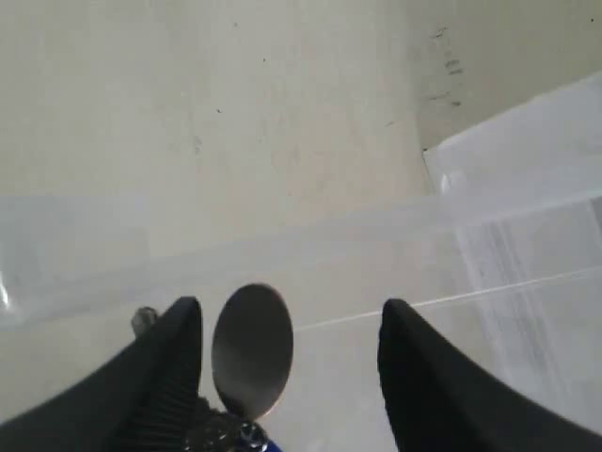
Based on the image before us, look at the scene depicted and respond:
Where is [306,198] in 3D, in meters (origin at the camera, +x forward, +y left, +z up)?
(0.276, -0.004, 0.006)

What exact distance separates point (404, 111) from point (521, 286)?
0.126m

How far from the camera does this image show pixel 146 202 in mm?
269

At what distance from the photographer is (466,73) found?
0.291 meters

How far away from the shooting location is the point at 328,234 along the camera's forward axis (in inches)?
10.82

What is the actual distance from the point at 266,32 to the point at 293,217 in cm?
11.4

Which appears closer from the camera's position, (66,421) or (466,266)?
(66,421)

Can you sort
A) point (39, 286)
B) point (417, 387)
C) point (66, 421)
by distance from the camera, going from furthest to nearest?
point (39, 286)
point (417, 387)
point (66, 421)

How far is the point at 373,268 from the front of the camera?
275 millimetres

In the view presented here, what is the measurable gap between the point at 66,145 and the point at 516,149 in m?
0.267

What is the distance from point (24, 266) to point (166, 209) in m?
0.083

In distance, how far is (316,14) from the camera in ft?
0.942

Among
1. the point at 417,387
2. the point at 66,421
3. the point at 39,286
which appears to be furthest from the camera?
the point at 39,286

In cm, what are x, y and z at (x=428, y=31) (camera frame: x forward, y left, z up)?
(29.2, -8.0, 11.0)

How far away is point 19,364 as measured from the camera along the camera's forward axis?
0.840ft

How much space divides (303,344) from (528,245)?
5.77 inches

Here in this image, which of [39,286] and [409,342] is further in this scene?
[39,286]

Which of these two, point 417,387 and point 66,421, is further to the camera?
point 417,387

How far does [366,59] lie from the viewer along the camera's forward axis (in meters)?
0.287

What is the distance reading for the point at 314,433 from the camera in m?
0.264

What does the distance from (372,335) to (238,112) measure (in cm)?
15.4

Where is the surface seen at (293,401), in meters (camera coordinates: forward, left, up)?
(0.264, 0.004, -0.110)

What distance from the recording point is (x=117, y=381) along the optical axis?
0.077m
